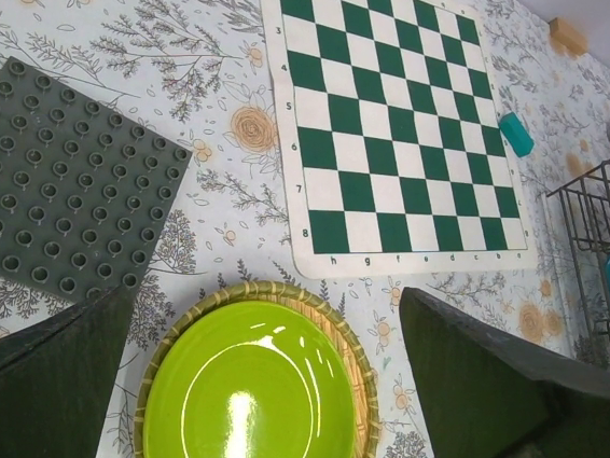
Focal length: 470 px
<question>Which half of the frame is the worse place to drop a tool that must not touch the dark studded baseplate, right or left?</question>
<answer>left</answer>
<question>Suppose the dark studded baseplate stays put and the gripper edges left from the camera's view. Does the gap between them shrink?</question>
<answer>yes</answer>
